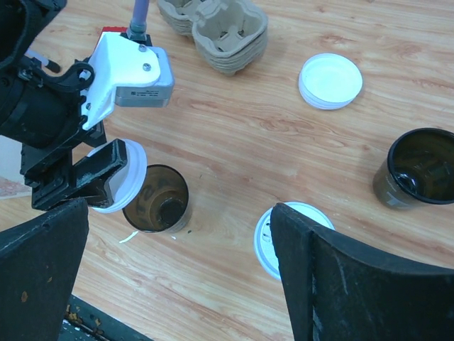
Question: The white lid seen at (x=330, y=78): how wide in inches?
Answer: 3.8 inches

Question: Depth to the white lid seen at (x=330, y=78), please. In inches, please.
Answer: 18.7 inches

